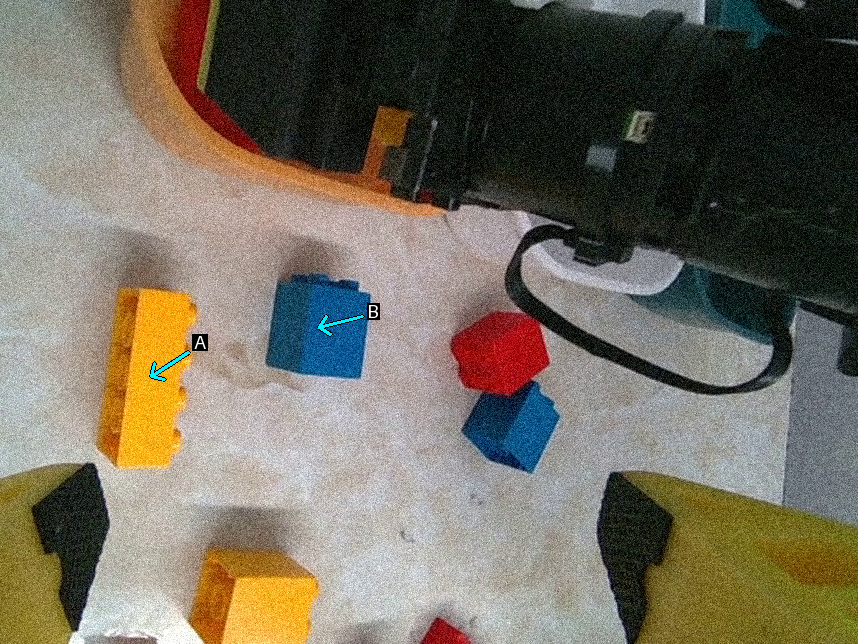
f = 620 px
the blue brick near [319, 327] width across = 0.044 m
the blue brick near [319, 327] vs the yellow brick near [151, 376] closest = The yellow brick
